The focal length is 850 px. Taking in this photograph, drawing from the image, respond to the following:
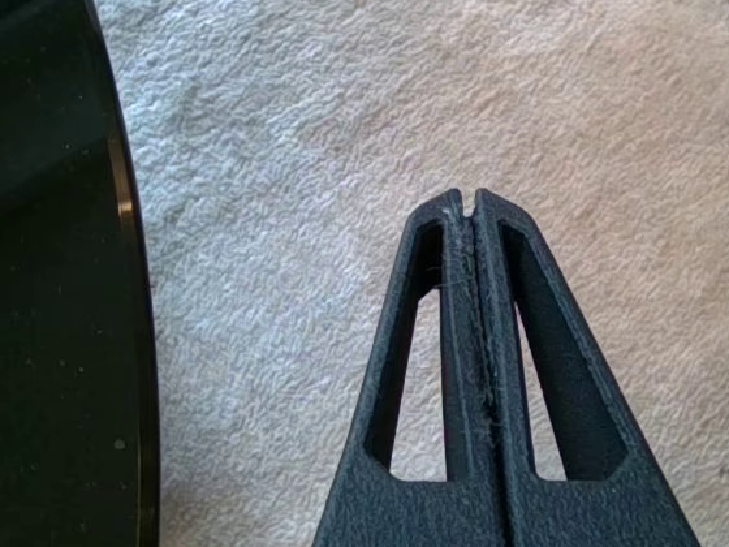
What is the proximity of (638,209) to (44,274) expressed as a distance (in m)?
0.541

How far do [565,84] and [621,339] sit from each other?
0.694 feet

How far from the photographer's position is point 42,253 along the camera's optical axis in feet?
0.792

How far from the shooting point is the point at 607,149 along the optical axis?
2.253 ft

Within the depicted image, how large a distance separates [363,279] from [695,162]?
11.27 inches

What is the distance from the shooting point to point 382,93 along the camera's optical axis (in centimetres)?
69.2

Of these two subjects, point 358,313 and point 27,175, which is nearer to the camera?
point 27,175

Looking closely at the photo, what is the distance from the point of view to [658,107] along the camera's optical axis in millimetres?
690

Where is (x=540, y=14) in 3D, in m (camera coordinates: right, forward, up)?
(0.144, 0.698, 0.212)

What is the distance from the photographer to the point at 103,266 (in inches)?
9.38

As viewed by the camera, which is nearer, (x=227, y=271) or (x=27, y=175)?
(x=27, y=175)

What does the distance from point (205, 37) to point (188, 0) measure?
0.034m

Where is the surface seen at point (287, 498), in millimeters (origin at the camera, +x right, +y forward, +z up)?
(-60, 663, -175)

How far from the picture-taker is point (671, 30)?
0.696m

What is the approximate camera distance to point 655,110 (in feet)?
2.262

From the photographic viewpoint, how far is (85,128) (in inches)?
9.59

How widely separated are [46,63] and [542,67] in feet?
1.693

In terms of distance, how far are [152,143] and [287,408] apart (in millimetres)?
236

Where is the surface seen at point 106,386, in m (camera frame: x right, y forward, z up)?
(-0.071, 0.236, -0.031)

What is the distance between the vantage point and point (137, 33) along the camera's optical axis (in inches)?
27.53
